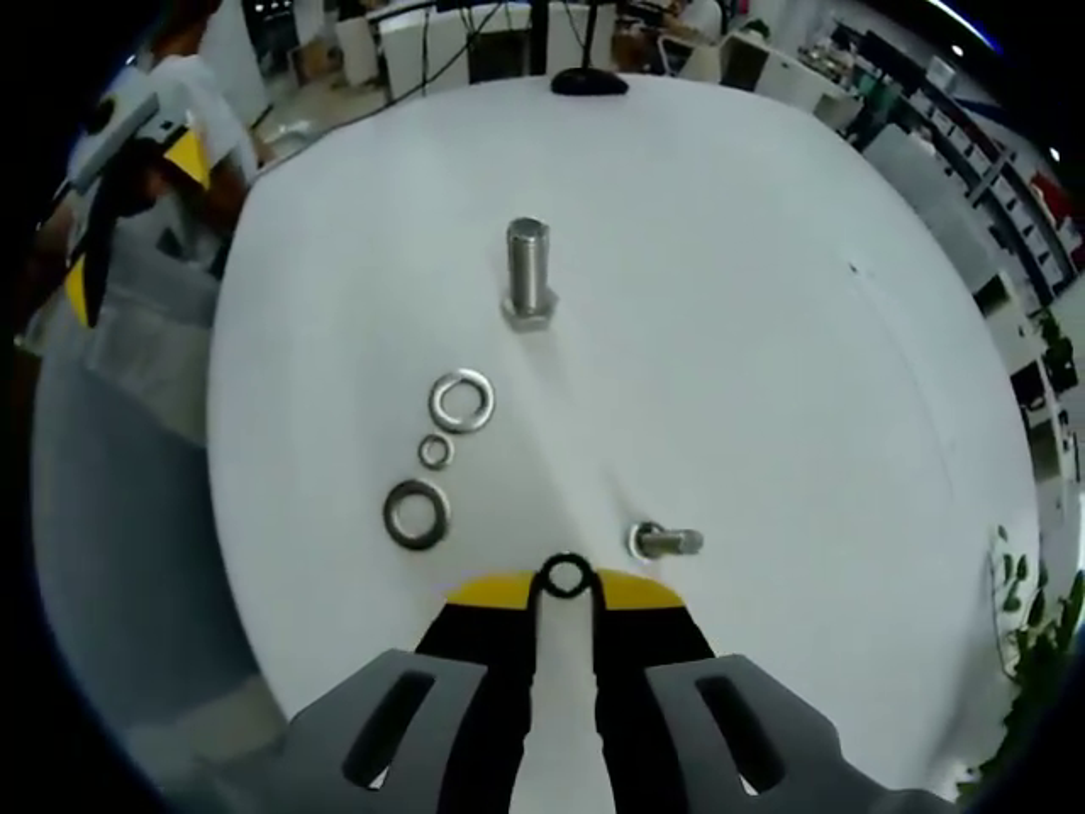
Q: Does a 4.7 centimeters opening suffice to grasp the small washer near (461, 377) across its width? Return a boolean.
A: True
Q: How far does the small washer near (461, 377) lie from the point of view of this shot?
A: Approx. 18.6 centimeters
